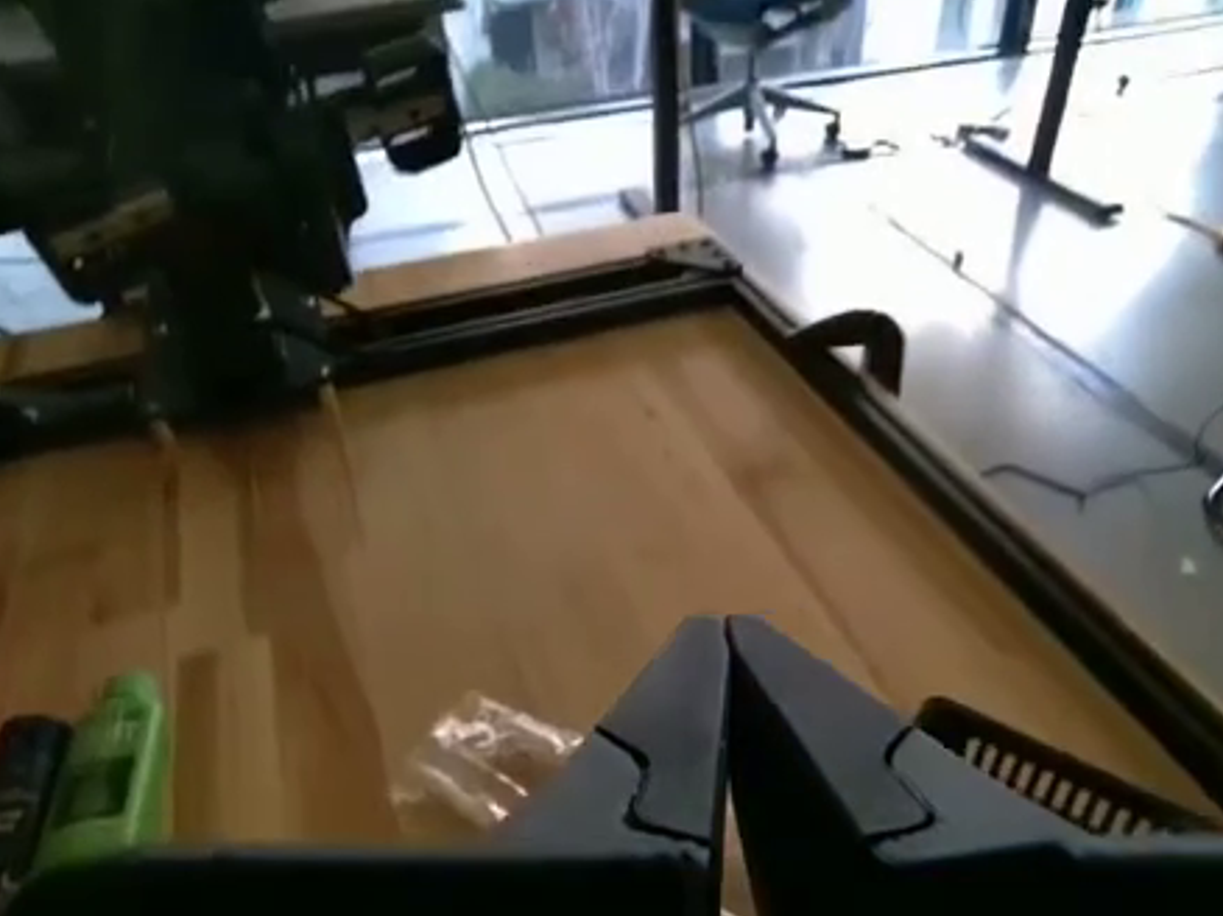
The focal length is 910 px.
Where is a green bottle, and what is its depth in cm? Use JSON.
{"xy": [107, 816], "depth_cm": 35.2}
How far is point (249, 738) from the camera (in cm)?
40.7
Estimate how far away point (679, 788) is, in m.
0.064
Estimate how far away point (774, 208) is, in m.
3.003
